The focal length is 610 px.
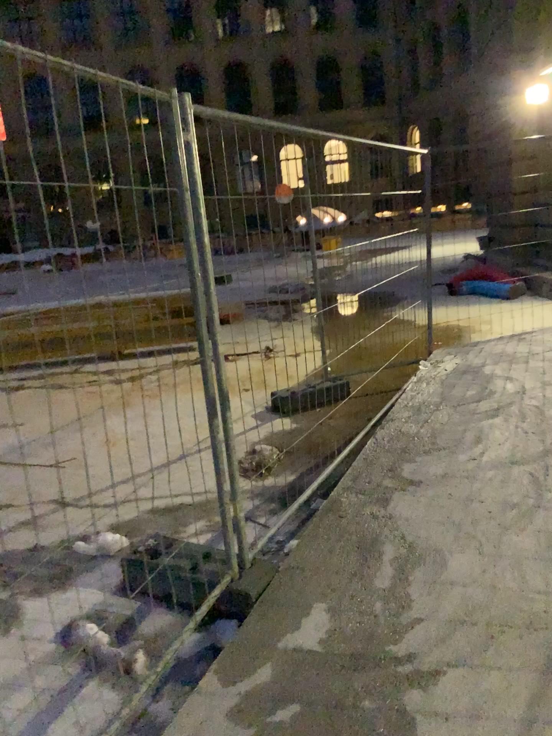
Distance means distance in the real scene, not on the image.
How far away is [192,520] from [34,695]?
128cm

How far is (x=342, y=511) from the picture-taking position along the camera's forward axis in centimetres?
294

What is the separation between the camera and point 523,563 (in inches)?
93.0

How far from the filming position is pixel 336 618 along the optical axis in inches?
86.8

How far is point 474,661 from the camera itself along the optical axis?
194 cm

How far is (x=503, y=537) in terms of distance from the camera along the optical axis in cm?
255

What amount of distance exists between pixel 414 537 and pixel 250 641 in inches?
34.3

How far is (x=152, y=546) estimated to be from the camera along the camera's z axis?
2.76 metres

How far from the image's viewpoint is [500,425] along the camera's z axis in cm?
365

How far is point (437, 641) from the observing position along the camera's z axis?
204 cm

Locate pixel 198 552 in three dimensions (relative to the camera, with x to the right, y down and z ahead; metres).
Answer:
(-0.33, 0.84, 2.66)

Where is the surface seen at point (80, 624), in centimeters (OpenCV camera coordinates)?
(-73, 99, 230)

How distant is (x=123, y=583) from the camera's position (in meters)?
2.62

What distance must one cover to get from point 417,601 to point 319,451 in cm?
116

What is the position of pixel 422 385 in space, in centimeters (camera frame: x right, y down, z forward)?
(111, 19, 457)

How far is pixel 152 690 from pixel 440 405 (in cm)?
274
